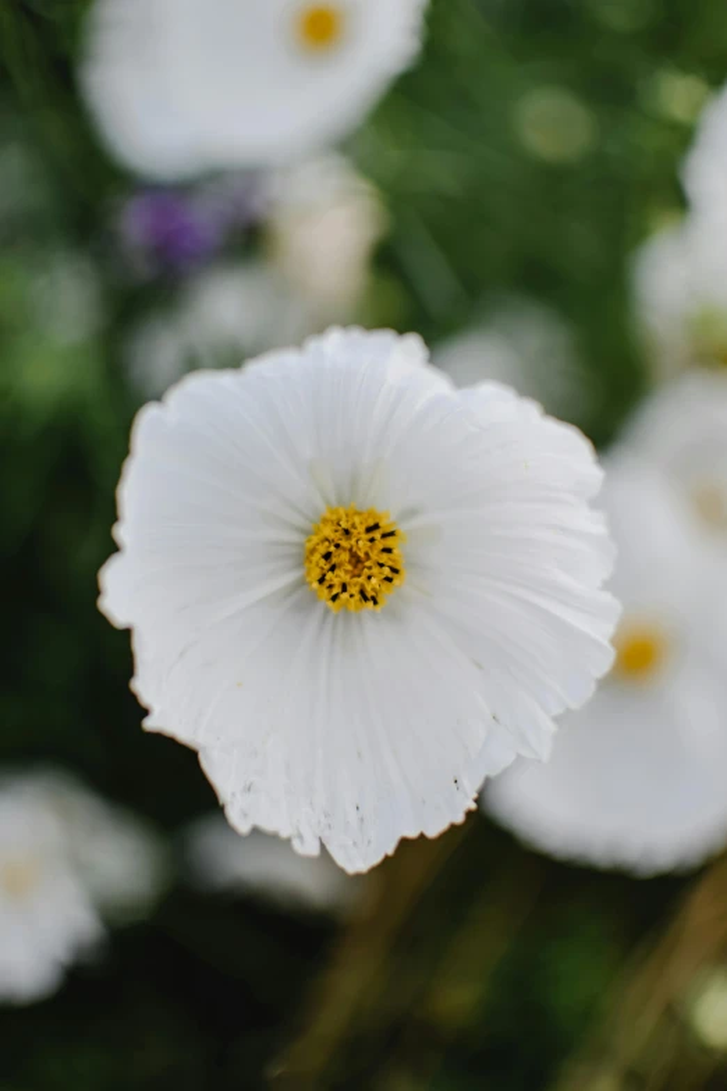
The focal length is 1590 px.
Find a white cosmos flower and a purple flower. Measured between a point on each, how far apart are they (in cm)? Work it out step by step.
White cosmos flower: at (355, 588), depth ≈ 20.4 cm
Purple flower: at (169, 231), depth ≈ 34.8 cm
Gap in the image plane ≈ 8.5 cm
Depth gap = 34.8 − 20.4 = 14.4 cm
Total distance = √(gap in the image plane² + depth gap²) = √(8.5² + 14.4²) = 16.7 cm
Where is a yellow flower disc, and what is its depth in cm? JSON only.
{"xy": [354, 559], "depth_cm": 20.2}
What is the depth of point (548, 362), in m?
0.378
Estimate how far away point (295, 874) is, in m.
0.344
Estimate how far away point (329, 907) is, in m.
0.348
